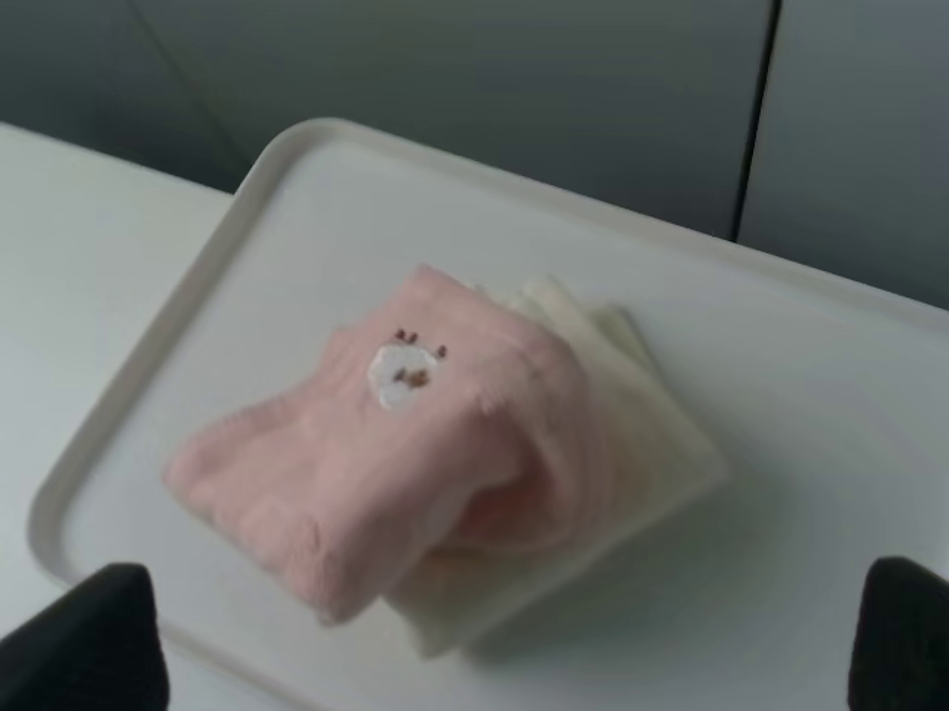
To center the gripper on the tray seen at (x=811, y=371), go left or right?
Right.
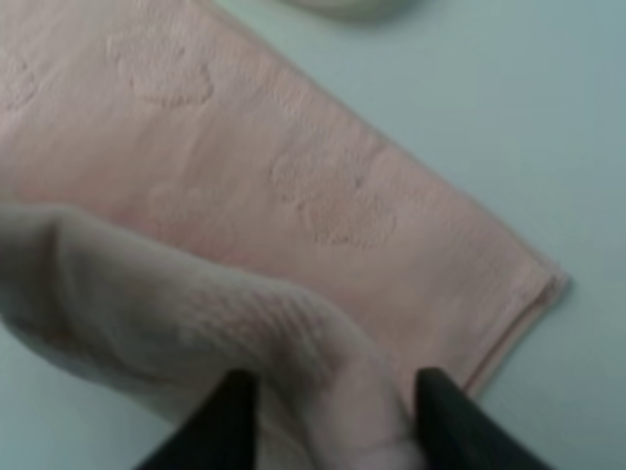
To center the gripper on the pink towel seen at (x=149, y=117), go left or right?
Left.
